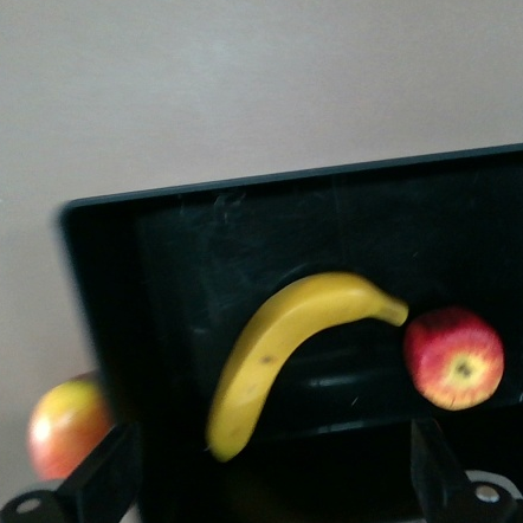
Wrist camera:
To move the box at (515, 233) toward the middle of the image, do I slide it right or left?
left
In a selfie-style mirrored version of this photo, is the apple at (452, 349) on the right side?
no
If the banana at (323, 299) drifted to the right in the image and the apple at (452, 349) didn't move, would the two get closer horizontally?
yes
